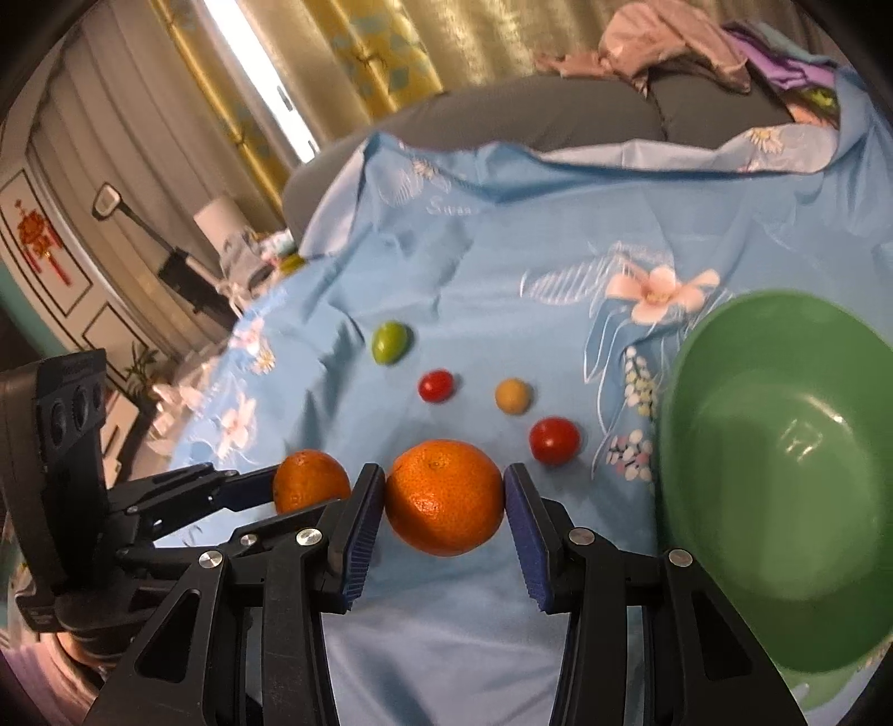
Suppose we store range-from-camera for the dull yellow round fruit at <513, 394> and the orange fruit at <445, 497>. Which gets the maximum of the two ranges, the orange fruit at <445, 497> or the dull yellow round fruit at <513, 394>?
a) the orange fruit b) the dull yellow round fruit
b) the dull yellow round fruit

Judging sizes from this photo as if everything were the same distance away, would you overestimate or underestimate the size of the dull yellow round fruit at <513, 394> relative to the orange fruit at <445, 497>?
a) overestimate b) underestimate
b) underestimate

